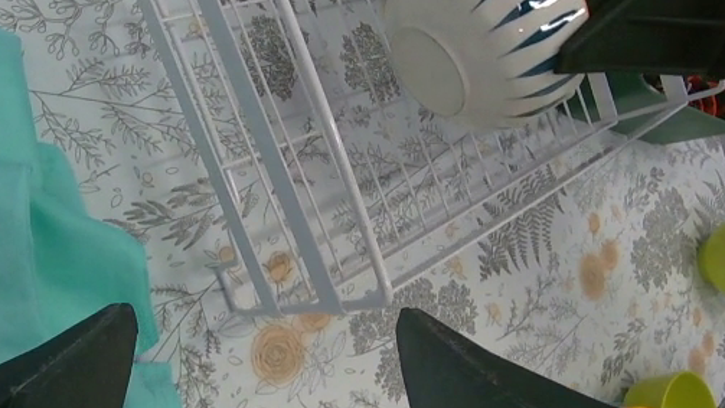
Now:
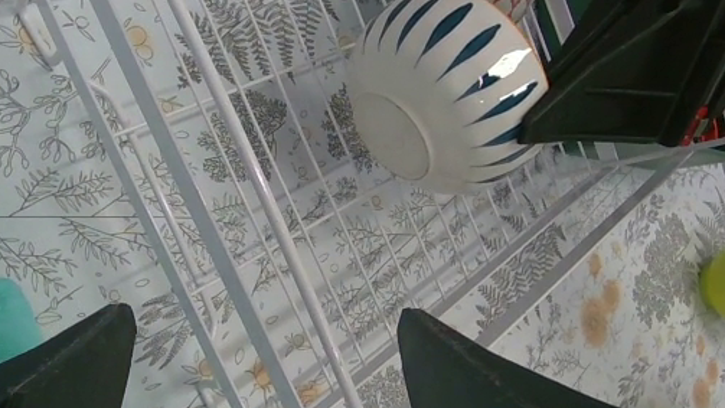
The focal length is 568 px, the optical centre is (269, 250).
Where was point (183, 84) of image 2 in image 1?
[217, 2]
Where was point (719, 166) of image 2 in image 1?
[720, 149]
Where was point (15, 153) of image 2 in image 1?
[67, 41]
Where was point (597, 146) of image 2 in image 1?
[597, 102]
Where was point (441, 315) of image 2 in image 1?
[445, 241]
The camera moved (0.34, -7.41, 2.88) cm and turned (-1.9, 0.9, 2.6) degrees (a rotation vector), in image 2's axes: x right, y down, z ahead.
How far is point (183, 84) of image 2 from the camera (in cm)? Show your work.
Same point in image 1: (217, 2)
Lens distortion: small
Corrected for the turn = (217, 2) rotated by (1.9, -0.9, -2.6) degrees = (195, -18)
Disparity in y = -18 − 84 = -102 px
Pixels from centre = -18 − 250 = -268 px
Depth = (focal length × move down − pixels from centre × move ahead) ÷ disparity = (568 × (-7.41) − (-268) × 2.88) ÷ (-102) = (-4208.88 − (-771.84)) ÷ (-102) = -3437.04 ÷ (-102) = 33.7 cm
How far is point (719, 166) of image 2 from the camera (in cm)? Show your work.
Same point in image 1: (720, 149)
Lens distortion: too large to triangulate
Depth ≈ 70.9 cm
